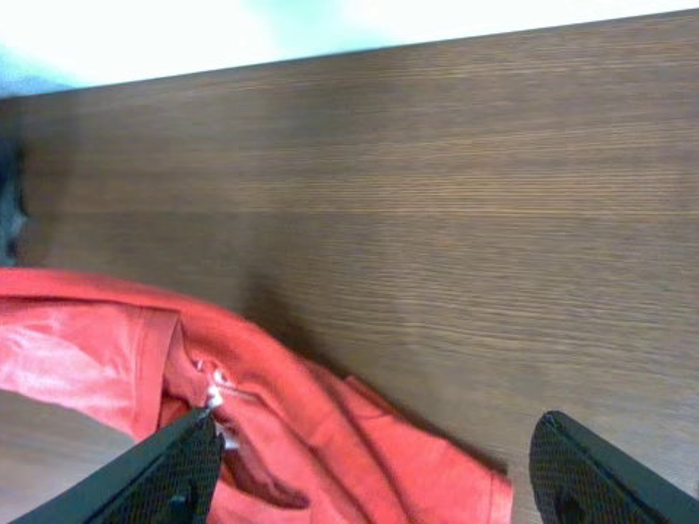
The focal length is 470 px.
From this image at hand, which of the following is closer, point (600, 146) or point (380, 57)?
point (600, 146)

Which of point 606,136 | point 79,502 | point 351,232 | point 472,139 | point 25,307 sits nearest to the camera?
point 79,502

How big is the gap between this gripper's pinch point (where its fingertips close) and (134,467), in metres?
0.04

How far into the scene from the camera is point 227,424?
0.34 meters

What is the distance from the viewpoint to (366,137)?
1.338 feet

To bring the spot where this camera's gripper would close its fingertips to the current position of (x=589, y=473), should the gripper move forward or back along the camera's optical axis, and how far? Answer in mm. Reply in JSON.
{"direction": "back", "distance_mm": 26}

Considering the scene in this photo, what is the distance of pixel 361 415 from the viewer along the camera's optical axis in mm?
348

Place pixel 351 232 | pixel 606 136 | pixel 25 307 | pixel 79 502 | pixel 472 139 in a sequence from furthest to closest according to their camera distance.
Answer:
pixel 351 232, pixel 472 139, pixel 606 136, pixel 25 307, pixel 79 502

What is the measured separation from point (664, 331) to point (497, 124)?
0.620 ft

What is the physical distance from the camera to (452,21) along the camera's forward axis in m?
0.36

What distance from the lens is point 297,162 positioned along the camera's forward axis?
17.08 inches

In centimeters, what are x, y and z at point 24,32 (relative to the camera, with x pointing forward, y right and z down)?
(46.6, -31.1, -22.0)

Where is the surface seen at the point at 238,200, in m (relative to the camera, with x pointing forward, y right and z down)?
(0.455, -0.105, -0.059)

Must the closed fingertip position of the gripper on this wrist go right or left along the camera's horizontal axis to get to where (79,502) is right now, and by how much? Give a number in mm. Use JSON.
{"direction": "left", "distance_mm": 38}

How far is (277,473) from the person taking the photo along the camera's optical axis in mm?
329

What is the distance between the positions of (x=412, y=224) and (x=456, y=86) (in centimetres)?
11.9

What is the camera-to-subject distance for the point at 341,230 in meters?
0.40

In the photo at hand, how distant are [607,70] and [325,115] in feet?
0.76

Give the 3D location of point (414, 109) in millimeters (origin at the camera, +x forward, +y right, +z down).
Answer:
(393, 55, -127)

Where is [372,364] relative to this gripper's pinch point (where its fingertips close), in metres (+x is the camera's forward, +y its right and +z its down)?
(0.280, 0.013, 0.047)

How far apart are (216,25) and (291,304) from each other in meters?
0.25

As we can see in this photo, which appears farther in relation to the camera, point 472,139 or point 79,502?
point 472,139

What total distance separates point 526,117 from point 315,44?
0.647 feet

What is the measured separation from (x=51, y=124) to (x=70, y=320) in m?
0.40

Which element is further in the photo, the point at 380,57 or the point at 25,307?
the point at 380,57

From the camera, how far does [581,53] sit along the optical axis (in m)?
0.34

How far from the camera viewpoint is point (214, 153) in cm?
47.6
